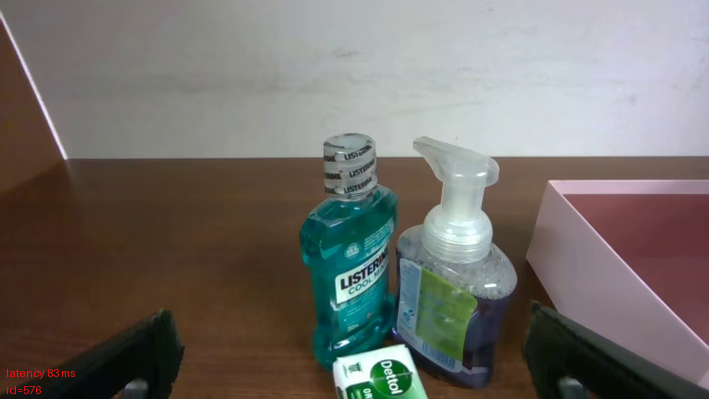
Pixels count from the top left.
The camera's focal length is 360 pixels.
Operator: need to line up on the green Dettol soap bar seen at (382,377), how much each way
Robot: Right: 19 millimetres, down: 136 millimetres
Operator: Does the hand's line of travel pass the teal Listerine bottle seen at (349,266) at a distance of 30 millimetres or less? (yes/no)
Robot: No
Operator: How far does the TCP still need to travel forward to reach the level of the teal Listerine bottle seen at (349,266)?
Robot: Roughly 113 millimetres
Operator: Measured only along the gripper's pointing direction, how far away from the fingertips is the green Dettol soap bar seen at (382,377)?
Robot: Roughly 90 millimetres
